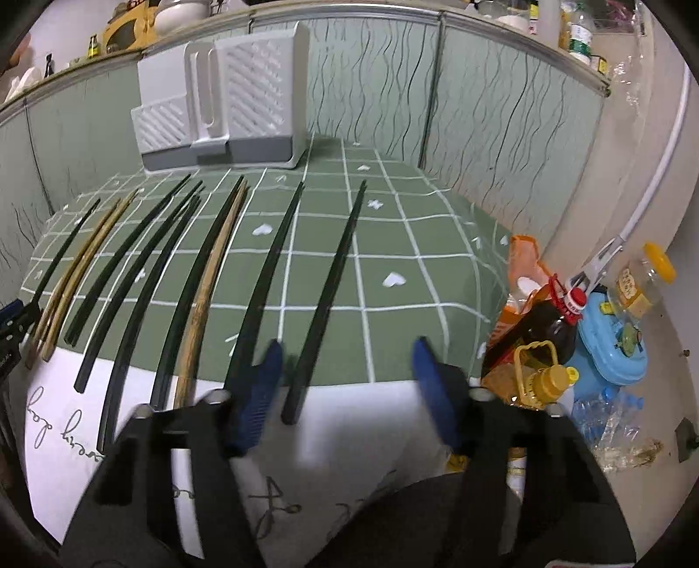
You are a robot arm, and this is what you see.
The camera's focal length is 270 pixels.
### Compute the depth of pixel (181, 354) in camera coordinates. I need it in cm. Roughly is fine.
Roughly 13 centimeters from the viewpoint.

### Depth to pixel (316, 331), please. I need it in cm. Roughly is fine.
About 15 centimeters from the camera.

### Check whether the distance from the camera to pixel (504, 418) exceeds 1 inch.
yes

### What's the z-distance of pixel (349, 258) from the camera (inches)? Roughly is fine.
8 inches.

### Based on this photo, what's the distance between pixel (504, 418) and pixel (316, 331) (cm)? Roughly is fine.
About 11 centimeters apart.

